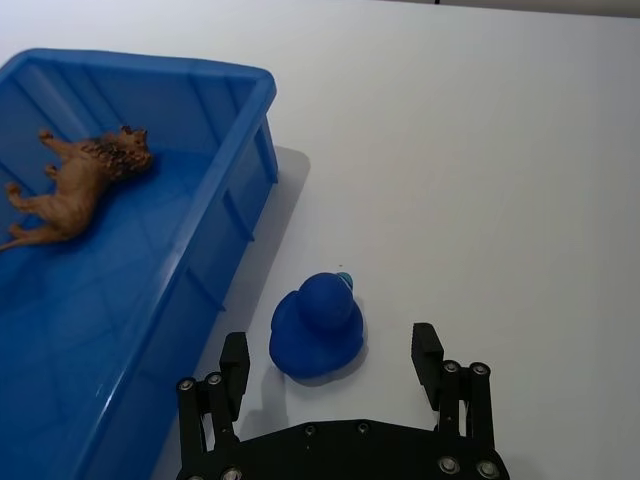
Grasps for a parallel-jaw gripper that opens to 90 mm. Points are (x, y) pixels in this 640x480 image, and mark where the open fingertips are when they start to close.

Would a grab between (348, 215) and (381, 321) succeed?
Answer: No

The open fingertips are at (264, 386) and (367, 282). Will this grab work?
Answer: Yes

